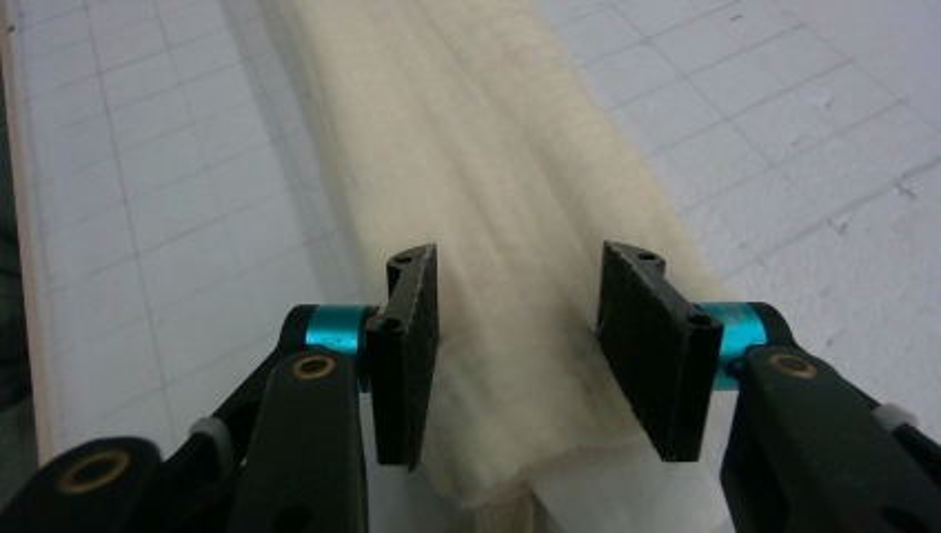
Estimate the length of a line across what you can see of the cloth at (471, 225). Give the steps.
Real span ~ 8.2 cm
Edge pixels: (361, 264), (644, 166)
Apparent span = sqrt((644 - 361)**2 + (264 - 166)**2) = 299 px
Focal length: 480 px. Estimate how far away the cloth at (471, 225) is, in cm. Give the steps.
Distance = focal length * real span / apparent span = 480 * 8.2 / 299 = 13.2 cm
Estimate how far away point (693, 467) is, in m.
0.098
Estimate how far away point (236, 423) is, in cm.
6.6
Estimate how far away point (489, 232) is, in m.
0.128
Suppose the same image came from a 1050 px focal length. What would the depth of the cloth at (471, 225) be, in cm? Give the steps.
Distance = focal length * real span / apparent span = 1050 * 8.2 / 299 = 28.8 cm
